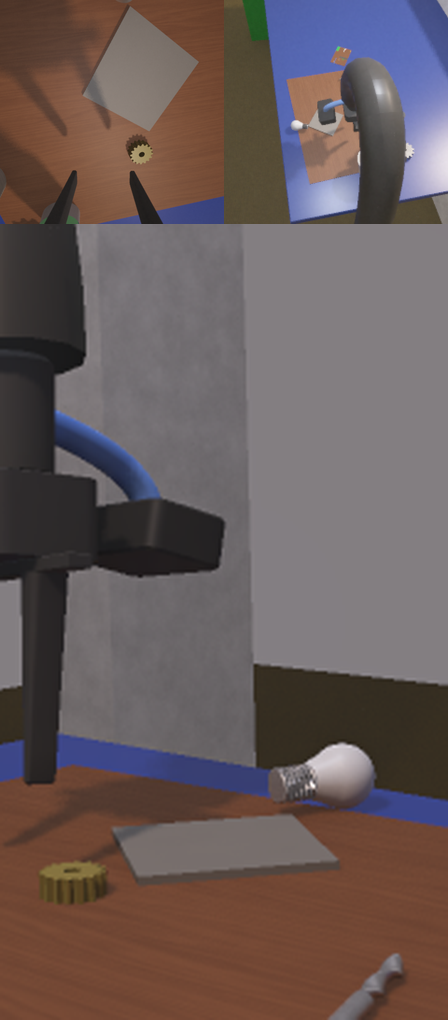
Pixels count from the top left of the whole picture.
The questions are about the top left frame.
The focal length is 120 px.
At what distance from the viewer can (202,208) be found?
0.681ft

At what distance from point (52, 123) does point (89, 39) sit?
0.085 m

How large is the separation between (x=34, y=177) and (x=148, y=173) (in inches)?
5.46

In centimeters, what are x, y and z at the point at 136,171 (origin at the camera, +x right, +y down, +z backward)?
(3.0, 7.5, -15.6)

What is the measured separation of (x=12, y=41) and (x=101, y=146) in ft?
0.417

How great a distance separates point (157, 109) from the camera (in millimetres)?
131

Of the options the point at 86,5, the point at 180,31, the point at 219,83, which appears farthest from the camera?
the point at 219,83

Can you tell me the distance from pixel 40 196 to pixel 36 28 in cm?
18.0

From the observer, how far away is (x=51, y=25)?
0.303ft

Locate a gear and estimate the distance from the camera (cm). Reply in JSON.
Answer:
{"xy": [138, 149], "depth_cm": 13.4}

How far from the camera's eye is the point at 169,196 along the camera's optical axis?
0.181 m

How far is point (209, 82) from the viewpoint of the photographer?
13.8 cm

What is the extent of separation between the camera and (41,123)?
0.372 feet

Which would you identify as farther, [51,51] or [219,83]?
[219,83]

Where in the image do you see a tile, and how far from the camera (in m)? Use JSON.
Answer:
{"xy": [139, 72], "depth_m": 0.115}

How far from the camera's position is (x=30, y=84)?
0.101 m

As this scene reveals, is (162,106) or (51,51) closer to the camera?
(51,51)

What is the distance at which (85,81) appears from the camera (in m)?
0.111

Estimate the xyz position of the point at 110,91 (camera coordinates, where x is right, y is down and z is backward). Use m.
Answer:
(-0.002, -0.020, -0.115)
